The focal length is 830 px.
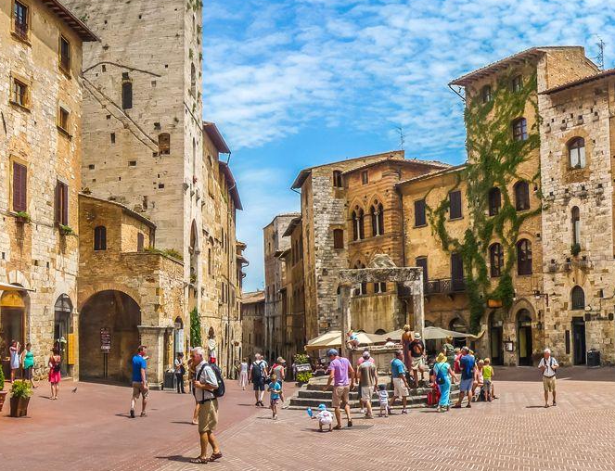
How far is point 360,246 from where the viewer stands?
178ft

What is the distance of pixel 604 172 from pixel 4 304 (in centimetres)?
2828

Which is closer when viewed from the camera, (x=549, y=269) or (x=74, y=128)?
(x=74, y=128)

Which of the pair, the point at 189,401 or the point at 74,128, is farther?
the point at 74,128

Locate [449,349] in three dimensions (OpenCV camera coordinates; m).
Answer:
(5.14, 4.11, 30.24)

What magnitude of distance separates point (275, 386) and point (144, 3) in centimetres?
2576

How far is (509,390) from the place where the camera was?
2962cm

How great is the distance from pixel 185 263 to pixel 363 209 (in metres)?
17.6

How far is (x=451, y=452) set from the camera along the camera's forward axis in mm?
14809

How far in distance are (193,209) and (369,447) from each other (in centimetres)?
2873

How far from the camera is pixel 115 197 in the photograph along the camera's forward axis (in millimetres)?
39987

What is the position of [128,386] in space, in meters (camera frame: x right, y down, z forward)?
(-6.91, 5.81, 32.21)

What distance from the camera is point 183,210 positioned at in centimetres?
3974

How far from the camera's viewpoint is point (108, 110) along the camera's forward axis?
40.5m

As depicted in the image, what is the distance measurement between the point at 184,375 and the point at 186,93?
14.9 metres

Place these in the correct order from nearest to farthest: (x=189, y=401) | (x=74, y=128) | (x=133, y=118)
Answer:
(x=189, y=401) → (x=74, y=128) → (x=133, y=118)

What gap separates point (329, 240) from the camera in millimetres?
55579

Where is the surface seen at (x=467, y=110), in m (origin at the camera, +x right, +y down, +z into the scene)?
(9.55, -7.43, 49.19)

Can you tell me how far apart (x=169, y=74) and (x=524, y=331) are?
2272cm

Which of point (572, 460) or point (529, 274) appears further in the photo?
point (529, 274)

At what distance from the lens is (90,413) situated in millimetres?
21564

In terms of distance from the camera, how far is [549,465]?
13.4 metres

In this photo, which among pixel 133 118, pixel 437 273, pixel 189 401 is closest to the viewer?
pixel 189 401
